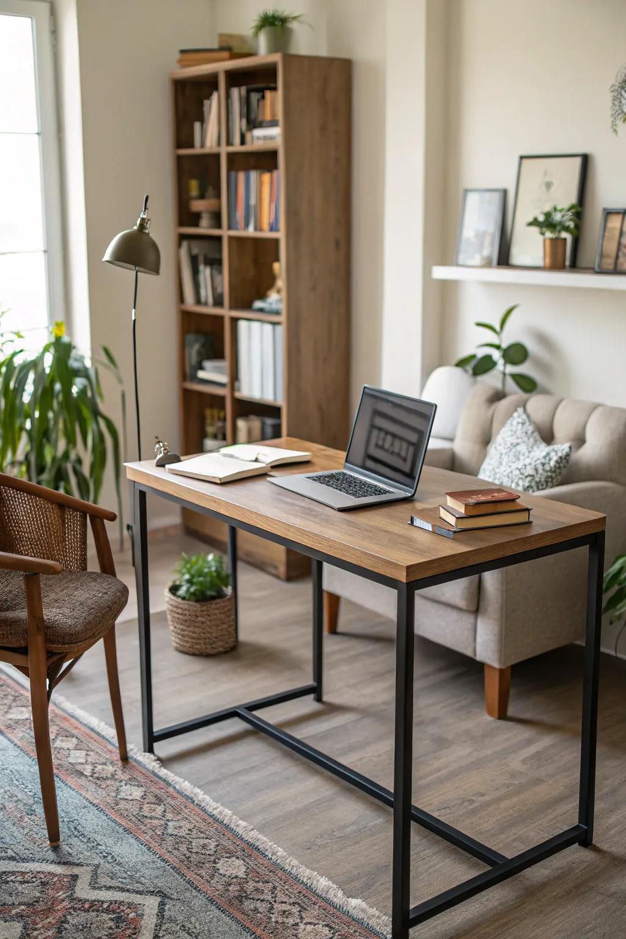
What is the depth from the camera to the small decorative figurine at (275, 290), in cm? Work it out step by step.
Edges: (277, 261), (266, 313)
Physical size across the line of sight ≈ 23.2 cm
Size in pixels = √((277 - 266)² + (313 - 261)²) = 53 px
Focal length ≈ 1030 px
Depth = focal length × physical size / size in pixels = 1030 × 23.2 / 53 = 450.9 cm
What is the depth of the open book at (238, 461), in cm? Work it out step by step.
Edges: (166, 468), (311, 456)
Physical size across the line of sight ≈ 39.8 cm
Size in pixels = √((311 - 166)² + (468 - 456)²) = 145 px
Depth = focal length × physical size / size in pixels = 1030 × 39.8 / 145 = 282.7 cm
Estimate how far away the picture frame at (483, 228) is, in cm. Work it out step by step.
Edges: (486, 188), (477, 267)
Physical size across the line of sight ≈ 29.8 cm
Size in pixels = √((486 - 477)² + (267 - 188)²) = 80 px
Depth = focal length × physical size / size in pixels = 1030 × 29.8 / 80 = 383.7 cm
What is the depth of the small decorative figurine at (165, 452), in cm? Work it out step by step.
Edges: (157, 436), (157, 466)
Physical size across the line of sight ≈ 8.5 cm
Size in pixels = 466 - 436 = 30 px
Depth = focal length × physical size / size in pixels = 1030 × 8.5 / 30 = 291.8 cm
